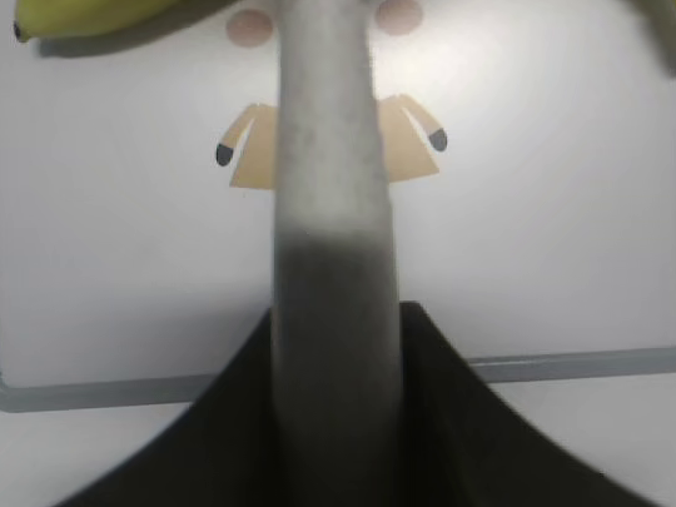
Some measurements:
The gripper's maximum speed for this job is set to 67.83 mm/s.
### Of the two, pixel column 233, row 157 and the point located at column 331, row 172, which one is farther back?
pixel column 233, row 157

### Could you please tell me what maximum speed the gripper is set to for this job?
The gripper's maximum speed is set to 67.83 mm/s.

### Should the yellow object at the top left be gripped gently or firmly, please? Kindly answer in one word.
Gently

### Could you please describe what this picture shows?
A blurry grey bar runs down the middle of the view in front of a white surface with a grey border and a cartoon-like print, with part of a yellow, banana-like object at the top left.

